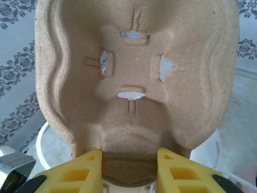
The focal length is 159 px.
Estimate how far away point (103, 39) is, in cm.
11.0
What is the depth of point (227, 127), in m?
0.450
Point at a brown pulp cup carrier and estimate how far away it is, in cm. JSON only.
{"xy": [132, 68], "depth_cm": 11.7}
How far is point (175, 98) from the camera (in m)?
0.105
